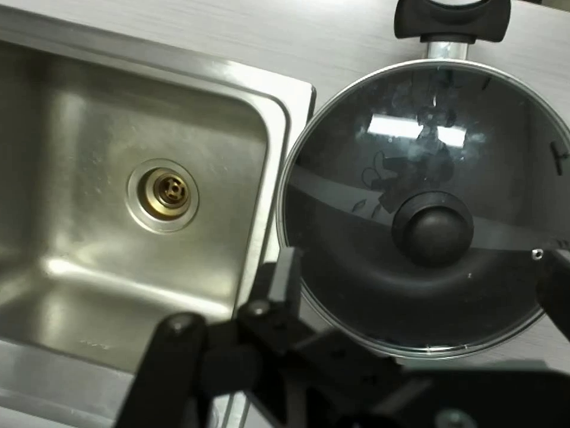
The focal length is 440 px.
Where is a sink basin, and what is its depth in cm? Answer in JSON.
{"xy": [73, 197], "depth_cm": 71.8}
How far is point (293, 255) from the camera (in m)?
0.149
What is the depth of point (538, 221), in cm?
34.4
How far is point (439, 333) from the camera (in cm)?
37.7
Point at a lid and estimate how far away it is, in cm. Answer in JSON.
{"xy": [358, 285], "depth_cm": 39.1}
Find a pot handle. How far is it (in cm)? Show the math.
Position in the image: (452, 24)
Endpoints: (394, 21), (508, 21)
Size in the image = 508 - 394 = 114 px
Physical size ≈ 8.1 cm
Distance = focal length · physical size / size in the image = 440 · 8.1 / 114 = 31.3 cm
